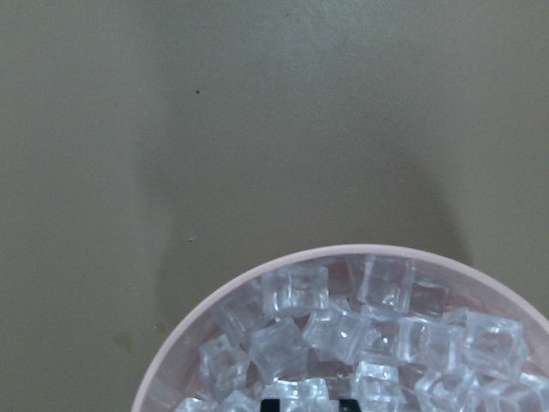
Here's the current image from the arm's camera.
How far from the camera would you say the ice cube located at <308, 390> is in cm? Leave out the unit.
17.6
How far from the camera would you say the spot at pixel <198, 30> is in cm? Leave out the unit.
25.3
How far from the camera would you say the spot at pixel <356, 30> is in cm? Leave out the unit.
24.7
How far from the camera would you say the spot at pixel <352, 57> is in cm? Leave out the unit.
24.8
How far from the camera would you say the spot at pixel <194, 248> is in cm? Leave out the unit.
26.0
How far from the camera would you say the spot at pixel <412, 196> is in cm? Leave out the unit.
25.0
